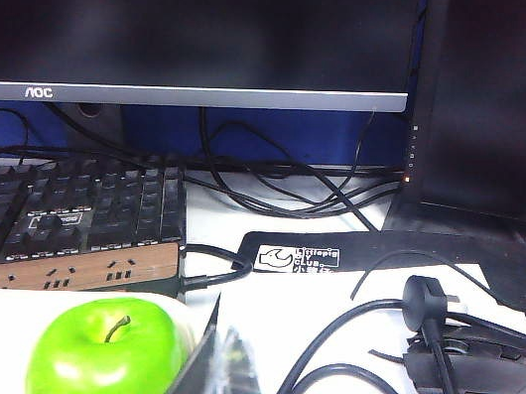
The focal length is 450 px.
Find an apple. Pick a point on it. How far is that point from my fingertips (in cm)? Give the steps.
Where the fingertips would meet: at (221, 330), depth ≈ 9.6 cm
Apple: at (111, 344), depth ≈ 22.2 cm
Ahead = object depth − fingertip depth = 22.2 − 9.6 = 12.6 cm
Right of the fingertips ≈ -6.6 cm
Down from the fingertips ≈ 5.6 cm
Straight-line distance = √(ahead² + right² + down²) = √(12.6² + (-6.6)² + 5.6²) = 15.3 cm
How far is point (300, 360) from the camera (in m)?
0.294
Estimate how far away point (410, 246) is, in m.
0.411
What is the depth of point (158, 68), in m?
0.382
